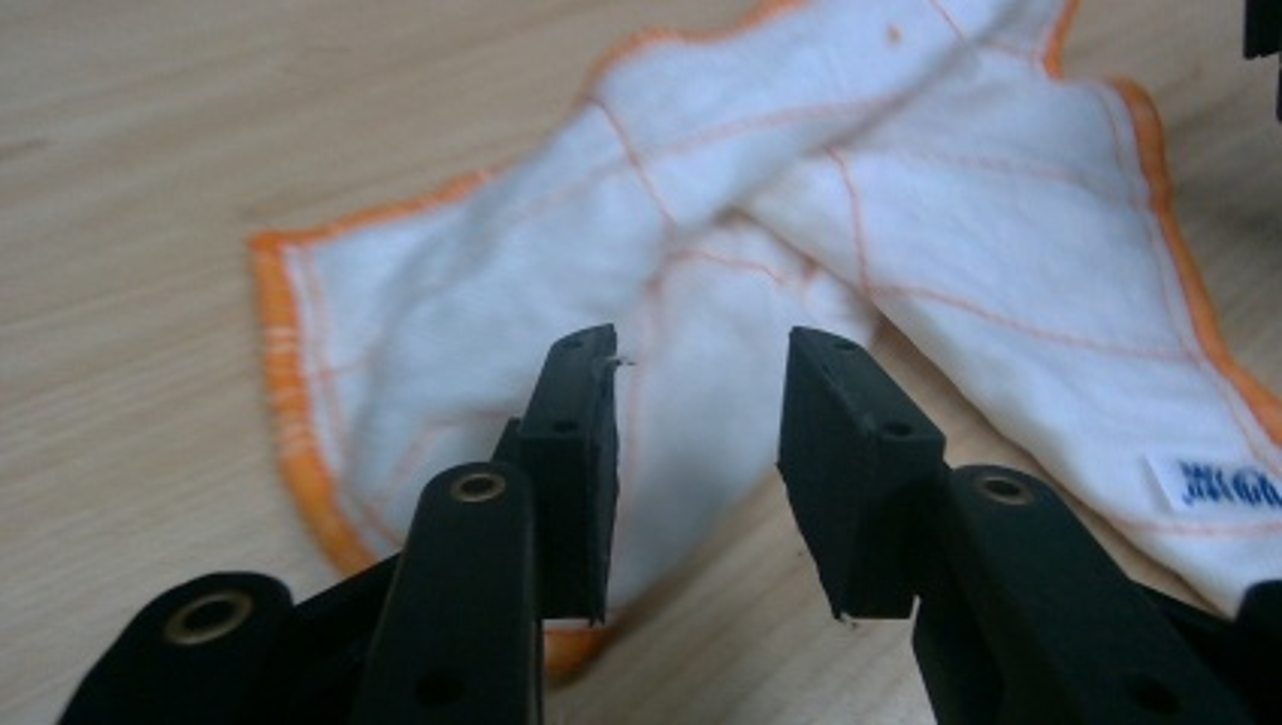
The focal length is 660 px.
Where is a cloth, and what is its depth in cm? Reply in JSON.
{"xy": [727, 258], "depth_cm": 15.5}
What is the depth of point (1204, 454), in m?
0.14
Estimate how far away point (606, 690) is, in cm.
11.4
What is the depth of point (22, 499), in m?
0.12
